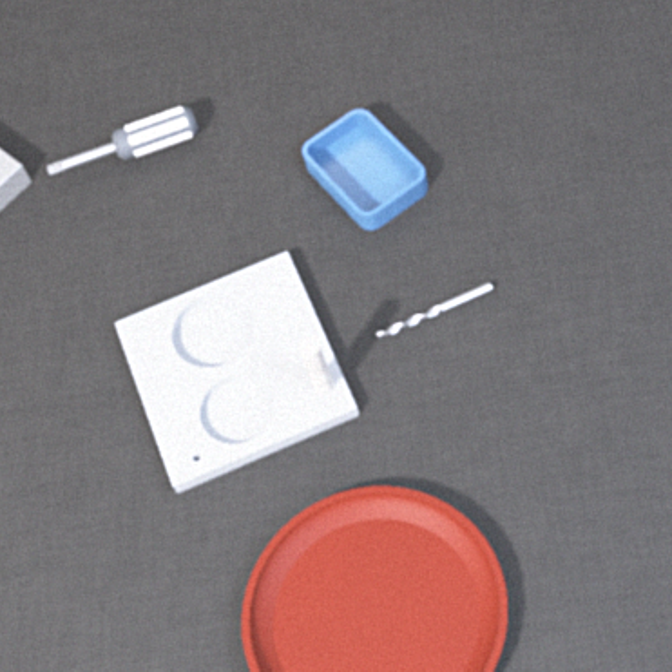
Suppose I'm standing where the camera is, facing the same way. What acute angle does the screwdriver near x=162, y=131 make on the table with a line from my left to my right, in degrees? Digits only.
18

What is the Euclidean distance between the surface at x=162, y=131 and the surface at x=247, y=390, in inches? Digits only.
7

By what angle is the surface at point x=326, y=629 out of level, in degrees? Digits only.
0

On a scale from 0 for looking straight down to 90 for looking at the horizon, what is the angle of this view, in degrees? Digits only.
30

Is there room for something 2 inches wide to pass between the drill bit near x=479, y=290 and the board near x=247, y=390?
No

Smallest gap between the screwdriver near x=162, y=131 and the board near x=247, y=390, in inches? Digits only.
4

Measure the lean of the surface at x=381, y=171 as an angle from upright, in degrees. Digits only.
90

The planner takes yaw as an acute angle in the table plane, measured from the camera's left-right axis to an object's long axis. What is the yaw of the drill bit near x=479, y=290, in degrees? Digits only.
22

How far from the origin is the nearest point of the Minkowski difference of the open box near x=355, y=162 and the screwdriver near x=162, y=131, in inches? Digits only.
3

